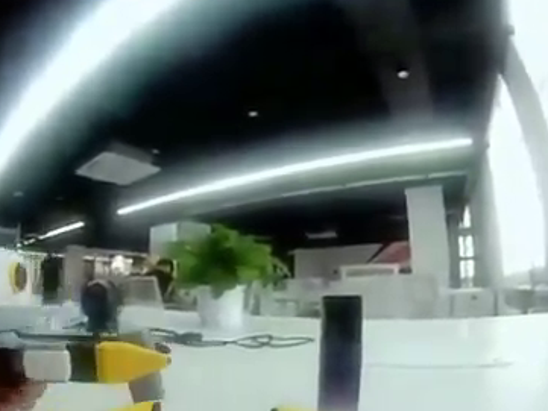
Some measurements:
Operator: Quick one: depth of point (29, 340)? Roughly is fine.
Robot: approximately 16 cm
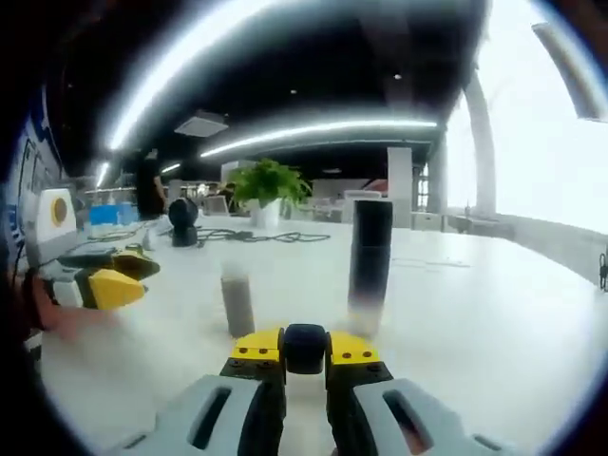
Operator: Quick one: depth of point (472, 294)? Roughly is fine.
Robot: approximately 22 cm
